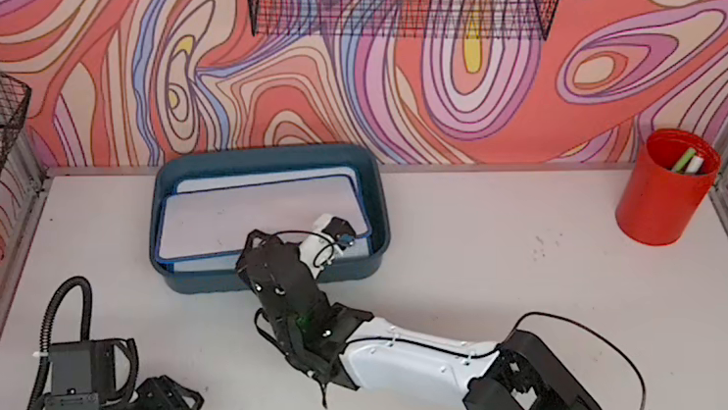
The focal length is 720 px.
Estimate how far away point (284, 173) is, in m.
1.179
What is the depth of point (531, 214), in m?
1.171
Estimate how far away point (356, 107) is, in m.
1.175
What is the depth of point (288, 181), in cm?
115.9
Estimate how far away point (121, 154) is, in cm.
124.6
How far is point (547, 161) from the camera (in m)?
1.254
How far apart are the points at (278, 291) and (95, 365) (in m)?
0.194
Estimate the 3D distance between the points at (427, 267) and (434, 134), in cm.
25.3
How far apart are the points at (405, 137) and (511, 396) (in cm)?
69.8
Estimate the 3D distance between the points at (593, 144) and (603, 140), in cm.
1.7
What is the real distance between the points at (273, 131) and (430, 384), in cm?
66.2
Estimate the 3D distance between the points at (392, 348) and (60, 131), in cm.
77.3
